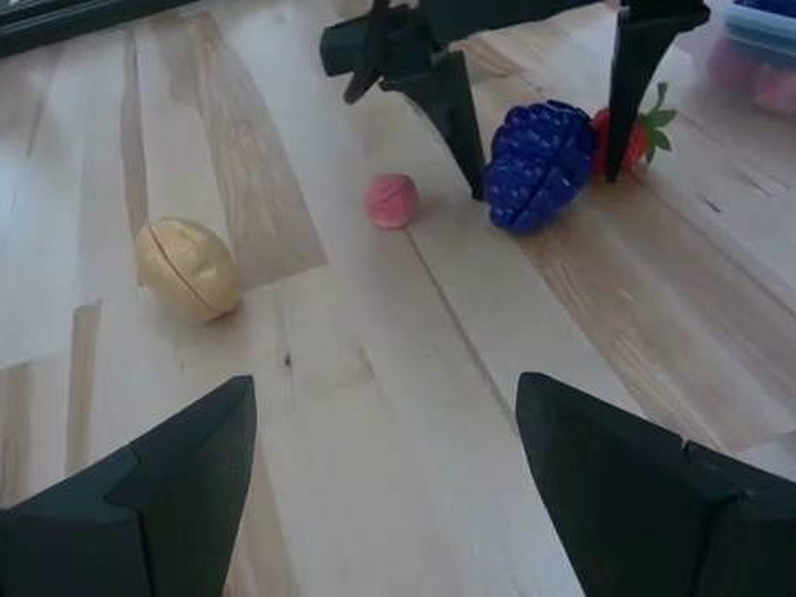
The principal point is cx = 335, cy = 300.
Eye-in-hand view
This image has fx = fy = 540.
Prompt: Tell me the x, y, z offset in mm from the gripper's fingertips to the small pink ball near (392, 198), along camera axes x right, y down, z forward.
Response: (18, -71, 162)

